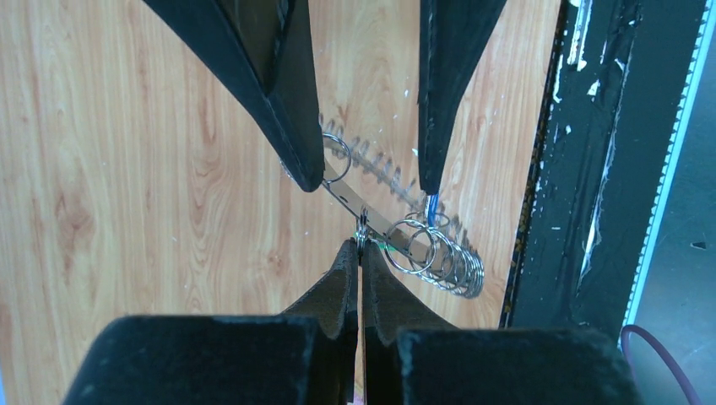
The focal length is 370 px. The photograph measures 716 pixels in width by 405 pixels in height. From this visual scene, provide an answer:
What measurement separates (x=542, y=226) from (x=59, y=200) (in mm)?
599

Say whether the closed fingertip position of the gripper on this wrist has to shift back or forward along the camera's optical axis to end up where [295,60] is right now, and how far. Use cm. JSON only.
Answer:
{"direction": "back", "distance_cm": 3.9}

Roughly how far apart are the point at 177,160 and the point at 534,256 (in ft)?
1.408

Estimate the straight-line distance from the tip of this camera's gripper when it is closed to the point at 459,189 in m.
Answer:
0.274

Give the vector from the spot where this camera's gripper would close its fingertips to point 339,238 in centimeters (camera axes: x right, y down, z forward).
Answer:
(-2.9, 2.1, 28.2)

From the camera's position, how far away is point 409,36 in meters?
0.372

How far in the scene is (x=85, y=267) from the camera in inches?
19.28

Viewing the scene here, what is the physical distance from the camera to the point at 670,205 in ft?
1.219

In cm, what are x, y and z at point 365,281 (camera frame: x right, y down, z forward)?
(0.0, 2.1, 10.2)

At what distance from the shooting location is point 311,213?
429 mm

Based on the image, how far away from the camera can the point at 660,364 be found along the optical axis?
1.346 feet

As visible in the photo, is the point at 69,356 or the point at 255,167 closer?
the point at 255,167

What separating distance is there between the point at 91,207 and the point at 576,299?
603 mm

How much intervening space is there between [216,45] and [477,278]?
0.393 m

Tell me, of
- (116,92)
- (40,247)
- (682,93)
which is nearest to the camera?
(682,93)

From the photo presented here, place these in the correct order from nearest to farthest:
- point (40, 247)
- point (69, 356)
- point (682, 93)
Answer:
1. point (682, 93)
2. point (40, 247)
3. point (69, 356)

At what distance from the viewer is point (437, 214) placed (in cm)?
40.8

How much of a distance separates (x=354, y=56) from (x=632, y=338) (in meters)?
0.441

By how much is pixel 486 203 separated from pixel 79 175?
0.502m

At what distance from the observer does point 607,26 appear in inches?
13.63

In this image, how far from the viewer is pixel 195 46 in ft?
0.271

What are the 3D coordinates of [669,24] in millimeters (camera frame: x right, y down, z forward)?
(284, -170, 337)

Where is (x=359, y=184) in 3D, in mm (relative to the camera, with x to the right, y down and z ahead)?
(-6, -25, 414)

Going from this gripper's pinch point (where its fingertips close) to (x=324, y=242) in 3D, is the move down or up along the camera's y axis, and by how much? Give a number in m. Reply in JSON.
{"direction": "down", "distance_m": 0.026}

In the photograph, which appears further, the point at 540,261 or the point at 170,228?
the point at 170,228

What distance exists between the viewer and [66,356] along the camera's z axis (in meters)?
0.529
